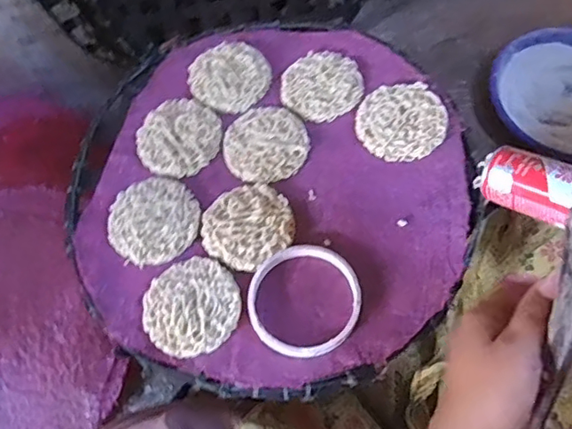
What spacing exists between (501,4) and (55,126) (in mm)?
706

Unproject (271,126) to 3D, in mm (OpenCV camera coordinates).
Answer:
(-13, -81, 505)

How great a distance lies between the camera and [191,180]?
0.496m

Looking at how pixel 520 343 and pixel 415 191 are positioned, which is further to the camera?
pixel 415 191

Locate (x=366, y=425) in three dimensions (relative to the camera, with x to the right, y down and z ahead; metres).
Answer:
(0.075, 0.196, 0.508)

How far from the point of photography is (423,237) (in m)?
0.456

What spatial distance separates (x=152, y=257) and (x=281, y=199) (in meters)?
0.119

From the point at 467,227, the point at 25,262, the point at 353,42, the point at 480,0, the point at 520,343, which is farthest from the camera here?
the point at 480,0

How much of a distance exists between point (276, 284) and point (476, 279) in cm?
22.6

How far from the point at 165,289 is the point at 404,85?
28.2 cm

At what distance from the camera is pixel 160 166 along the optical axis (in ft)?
1.622

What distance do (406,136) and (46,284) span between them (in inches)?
17.80

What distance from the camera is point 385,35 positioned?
2.837 feet

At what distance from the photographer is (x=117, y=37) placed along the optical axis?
679 mm

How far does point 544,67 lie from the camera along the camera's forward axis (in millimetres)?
759

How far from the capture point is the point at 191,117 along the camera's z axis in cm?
51.1

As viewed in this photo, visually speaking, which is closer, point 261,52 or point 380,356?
point 380,356

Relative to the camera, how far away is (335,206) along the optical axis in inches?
18.70

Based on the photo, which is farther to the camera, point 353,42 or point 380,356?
point 353,42

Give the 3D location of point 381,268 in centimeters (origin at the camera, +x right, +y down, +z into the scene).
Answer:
(7.8, 4.4, 44.6)

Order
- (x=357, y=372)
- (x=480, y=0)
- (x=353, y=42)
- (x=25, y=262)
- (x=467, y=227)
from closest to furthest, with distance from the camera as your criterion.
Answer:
(x=357, y=372)
(x=467, y=227)
(x=353, y=42)
(x=25, y=262)
(x=480, y=0)

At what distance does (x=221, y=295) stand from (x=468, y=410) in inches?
8.06

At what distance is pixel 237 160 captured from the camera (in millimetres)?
496
